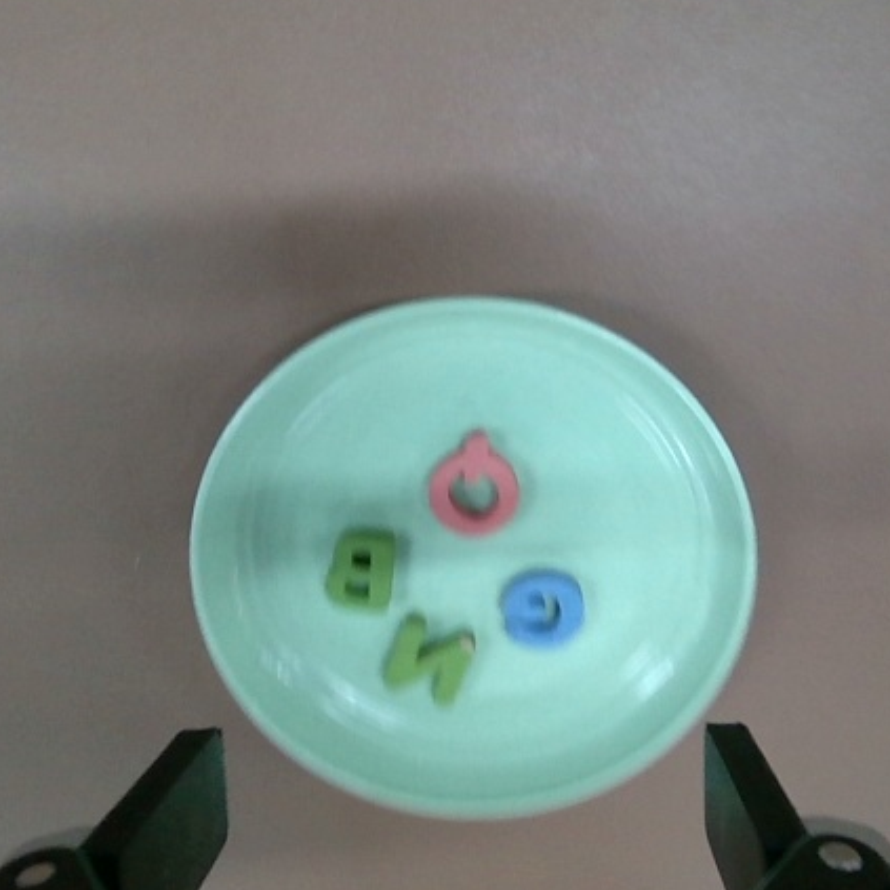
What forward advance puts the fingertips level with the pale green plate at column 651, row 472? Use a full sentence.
Ignoring sideways offset, the pale green plate at column 651, row 472 is ahead of the fingertips along the gripper's pointing direction by 13.4 centimeters.

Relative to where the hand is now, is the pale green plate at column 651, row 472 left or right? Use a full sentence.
The pale green plate at column 651, row 472 is positioned to the gripper's right.

